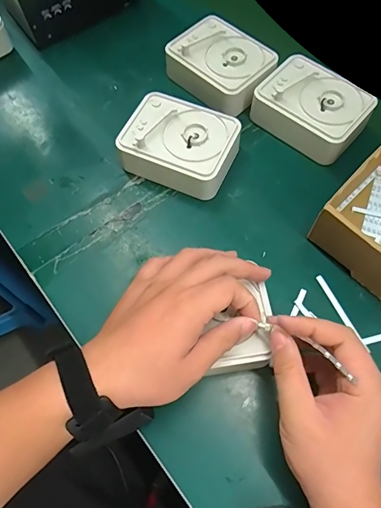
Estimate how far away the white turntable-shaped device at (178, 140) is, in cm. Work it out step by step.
Endpoints: (126, 122), (232, 163)
Real span ≈ 13.6 cm
Span in the image = √((232 - 126)² + (163 - 122)²) = 114 px
Focal length ≈ 390 px
Distance = focal length · real span / span in the image = 390 · 13.6 / 114 = 46.5 cm
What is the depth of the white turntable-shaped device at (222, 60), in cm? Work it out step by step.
Endpoints: (167, 44), (250, 103)
Real span ≈ 13.6 cm
Span in the image = √((250 - 167)² + (103 - 44)²) = 102 px
Distance = focal length · real span / span in the image = 390 · 13.6 / 102 = 52.0 cm
